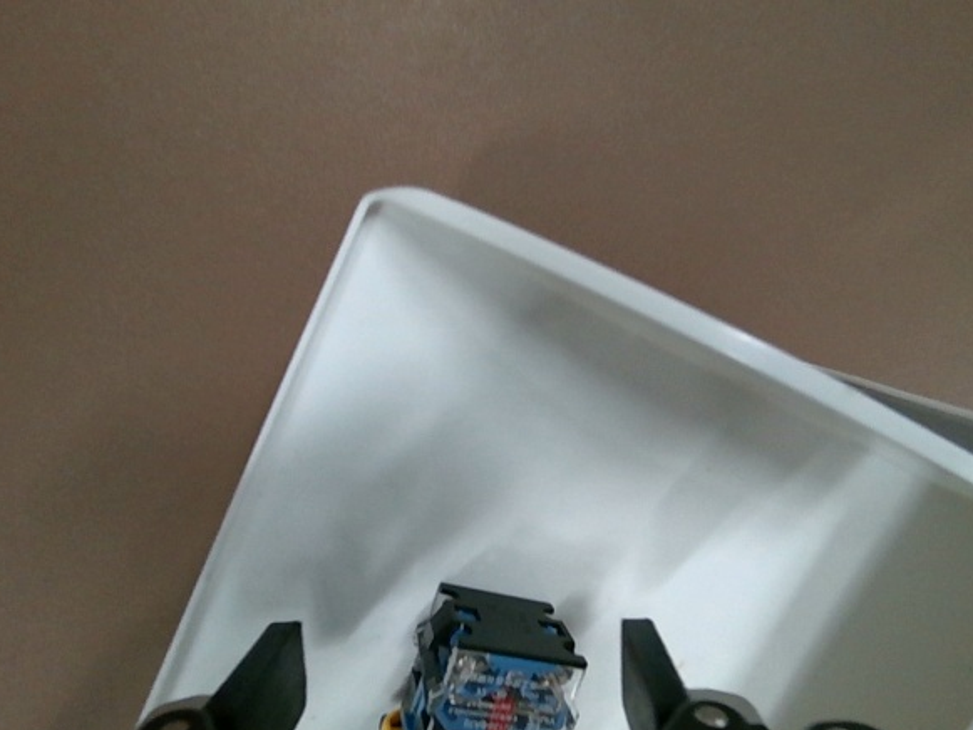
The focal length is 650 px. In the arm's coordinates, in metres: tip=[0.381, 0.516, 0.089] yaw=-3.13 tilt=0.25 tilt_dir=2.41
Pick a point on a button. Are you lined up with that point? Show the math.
Button: at (499, 687)
Where the gripper would land: (462, 640)
Offset right in the image ≈ 0.007 m
Offset up in the image ≈ -0.004 m
Image right, in the arm's axes = (cos(yaw), sin(yaw)) = (cos(-3.13), sin(-3.13)) = (-1.000, -0.012)
Image up, in the arm's axes = (-sin(yaw), cos(yaw)) = (0.012, -1.000)
Move = offset right × image right + offset up × image up = 0.007 × (-1.000, -0.012) + (-0.004) × (0.012, -1.000) = (-0.007, 0.004) m
Goal = tip + move = (0.381, 0.516) + (-0.007, 0.004) = (0.374, 0.520) m
Distance to move = √((-0.007)² + 0.004²) = 0.008 m
Lined up (within 0.02 m)? 0.008 < 0.02, so yes
